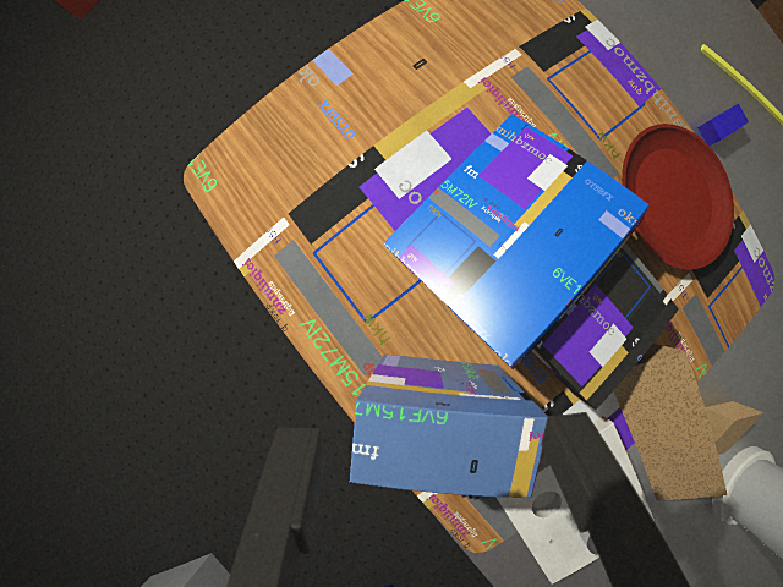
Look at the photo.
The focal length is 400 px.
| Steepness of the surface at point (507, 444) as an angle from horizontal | 0° |
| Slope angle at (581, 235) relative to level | 24° |
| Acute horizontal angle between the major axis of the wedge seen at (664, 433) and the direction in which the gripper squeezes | 61° |
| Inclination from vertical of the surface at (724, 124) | 90° |
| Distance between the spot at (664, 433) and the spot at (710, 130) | 11 inches |
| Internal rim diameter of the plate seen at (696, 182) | 5 inches |
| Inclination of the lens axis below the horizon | 85° |
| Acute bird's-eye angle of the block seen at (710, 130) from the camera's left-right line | 30° |
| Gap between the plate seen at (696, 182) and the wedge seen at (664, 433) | 3 inches |
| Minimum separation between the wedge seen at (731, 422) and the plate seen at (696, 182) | 5 inches |
